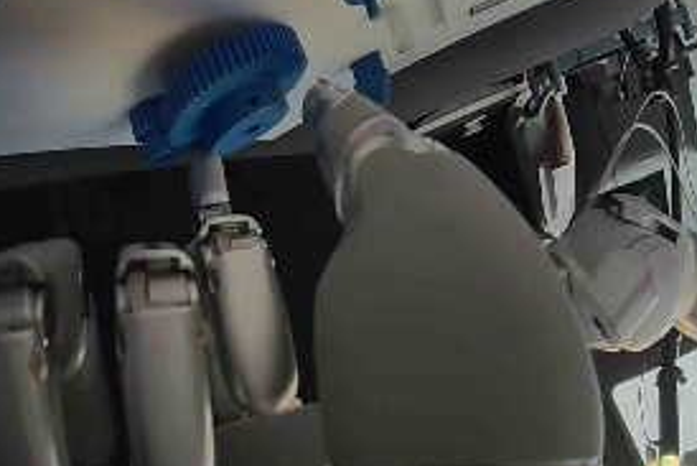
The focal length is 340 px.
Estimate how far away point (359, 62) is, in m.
0.20
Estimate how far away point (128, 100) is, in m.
0.13
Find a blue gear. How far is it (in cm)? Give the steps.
Location: (235, 90)
Edges: (145, 157), (300, 41)
Size in pixels = √((300 − 145)² + (157 − 41)²) = 194 px
True size ≈ 7.7 cm
Distance from the camera = focal length × true size ÷ size in pixels = 340 × 7.7 ÷ 194 = 13.5 cm
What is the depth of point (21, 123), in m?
0.10
